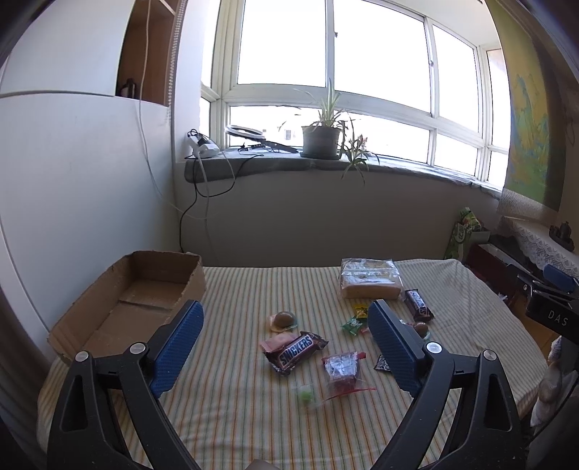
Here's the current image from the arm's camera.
Q1. pixel (x=449, y=256) further from lens than pixel (x=455, y=291)
A1. yes

Q2. How much farther from the camera is pixel (x=144, y=239) than pixel (x=136, y=395)? Answer in a sentence.
A2. The extra depth of pixel (x=144, y=239) over pixel (x=136, y=395) is 47 centimetres.

Q3. Could you tell me how far apart pixel (x=449, y=256) and pixel (x=144, y=239) really are? Answer in a sentence.
A3. The segment joining pixel (x=449, y=256) and pixel (x=144, y=239) has a length of 122 centimetres.

Q4. What's the range from the camera to pixel (x=294, y=272)? Answer in a sentence.
A4. From the lens, pixel (x=294, y=272) is about 44 centimetres away.

